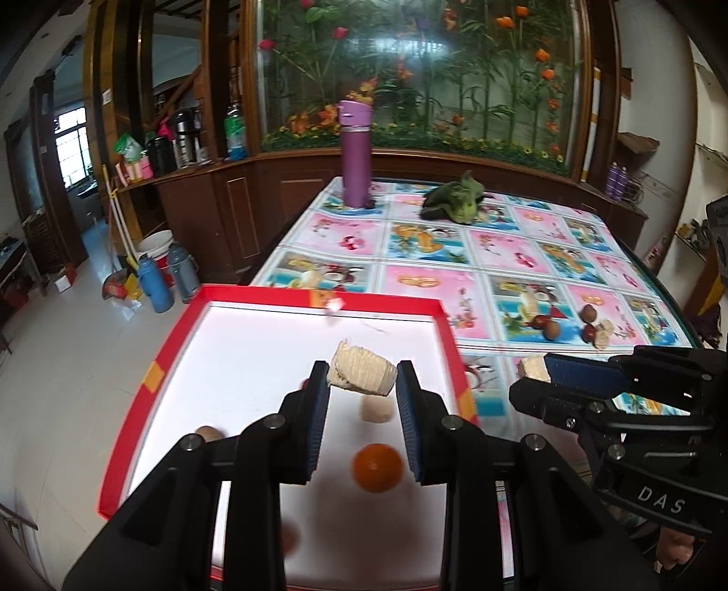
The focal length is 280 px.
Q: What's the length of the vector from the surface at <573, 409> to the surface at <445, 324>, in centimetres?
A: Roughly 17.5 cm in a straight line.
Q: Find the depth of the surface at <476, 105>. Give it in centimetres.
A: Looks like 104.1 cm.
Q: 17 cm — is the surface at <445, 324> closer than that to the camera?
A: no
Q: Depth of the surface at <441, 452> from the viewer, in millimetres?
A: It's 68 mm away.
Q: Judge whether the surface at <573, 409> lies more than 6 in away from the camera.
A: no
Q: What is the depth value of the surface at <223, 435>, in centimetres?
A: 17.1 cm, roughly.
